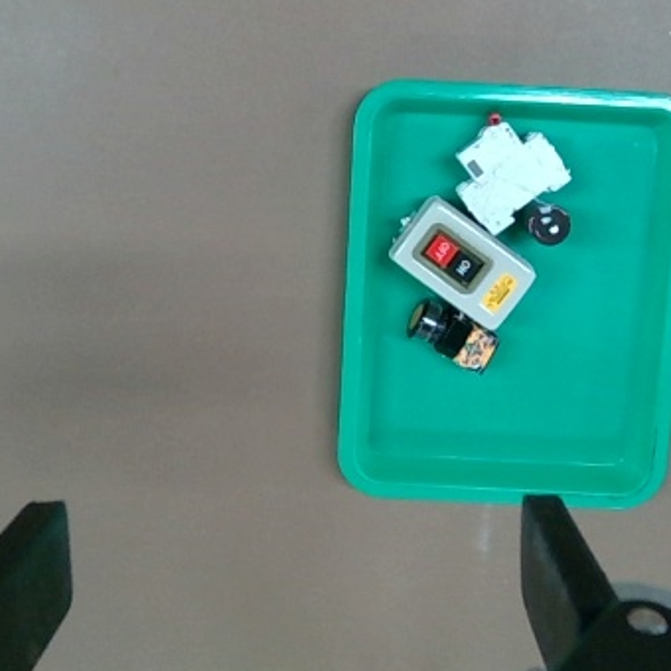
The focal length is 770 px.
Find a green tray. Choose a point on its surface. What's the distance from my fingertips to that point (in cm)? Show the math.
Where the fingertips would meet: at (299, 512), depth ≈ 16.4 cm
Green tray: at (567, 417), depth ≈ 63.2 cm
Ahead = object depth - fingertip depth = 63.2 - 16.4 = 46.8 cm
Right of the fingertips ≈ 19.2 cm
Down from the fingertips ≈ 9.8 cm
Total distance = √(ahead² + right² + down²) = √(46.8² + 19.2² + 9.8²) = 51.5 cm
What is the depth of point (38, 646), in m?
0.136
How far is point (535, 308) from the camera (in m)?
0.621
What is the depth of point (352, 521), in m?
0.650
